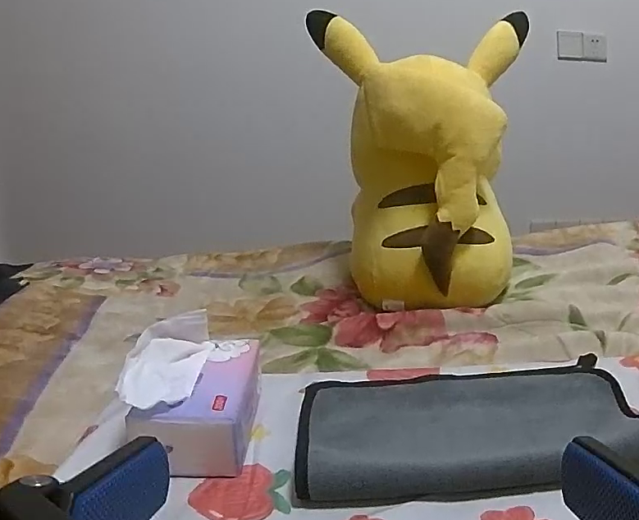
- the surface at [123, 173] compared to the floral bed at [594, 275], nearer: the floral bed at [594, 275]
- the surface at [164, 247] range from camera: 1.86 metres
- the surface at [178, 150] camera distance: 1.78 metres
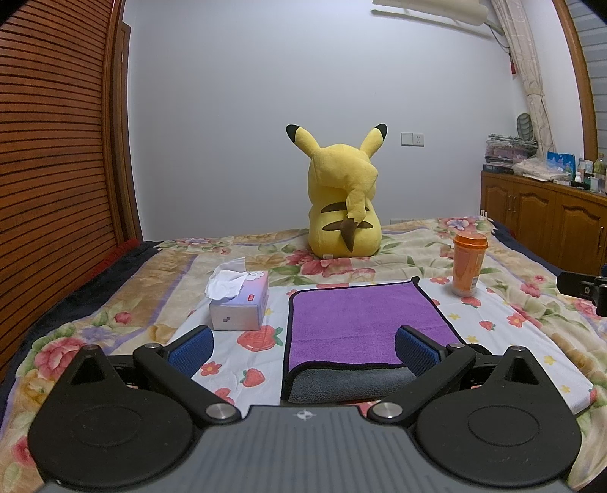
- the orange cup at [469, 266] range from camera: 0.52 metres
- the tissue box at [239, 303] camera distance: 0.47 metres
